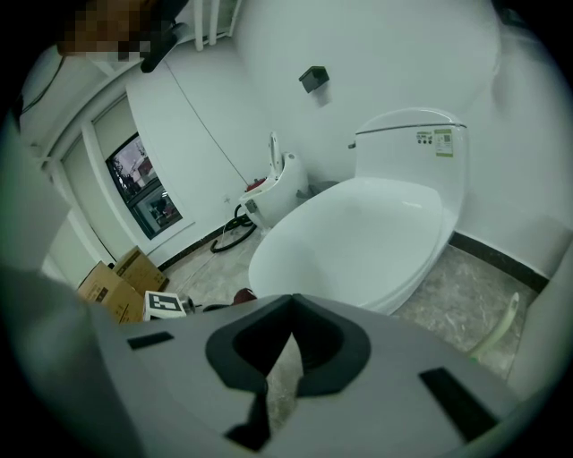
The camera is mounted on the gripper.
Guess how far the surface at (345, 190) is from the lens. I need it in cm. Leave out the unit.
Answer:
39
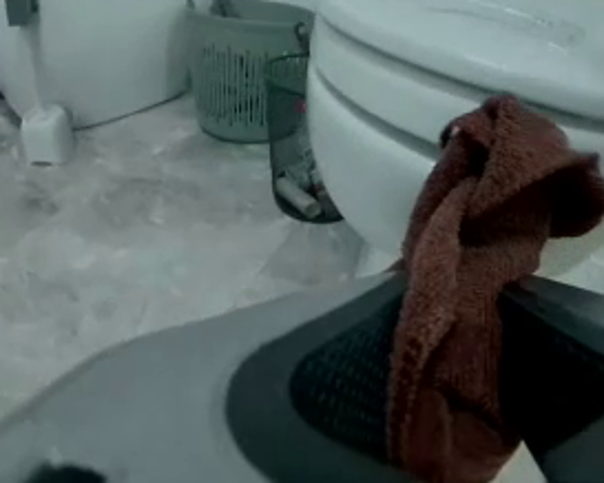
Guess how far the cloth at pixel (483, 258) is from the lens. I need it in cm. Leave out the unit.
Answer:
9
